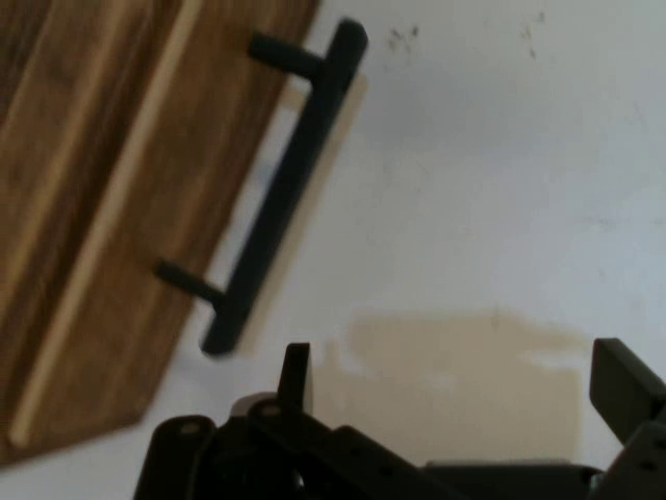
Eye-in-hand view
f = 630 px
Query: What's the distance to pixel (x=167, y=349) from the camera position? Use m. No need to be exact.
Result: 0.40 m
Query: Measure pixel (x=167, y=349) to pixel (x=600, y=138), straight line. Use m. No need to be exact.
Result: 0.28 m
Query: From this vantage point, how far off is pixel (x=149, y=160)? Use m. No need to be exact.
Result: 0.30 m
Query: How far from the camera would you say pixel (x=514, y=219) is? Use m. No need to be exact.
Result: 0.35 m
Query: Find the distance between pixel (x=600, y=138) and the camera. Use m. No need to be exact.
Result: 0.34 m
Query: Checking: how far is pixel (x=149, y=160) from pixel (x=232, y=254)? Use m. No need to be exact.
Result: 0.11 m
Query: Compute the depth of pixel (x=232, y=254) in camera coordinates. Use m. No need to be exact.
Result: 0.40 m
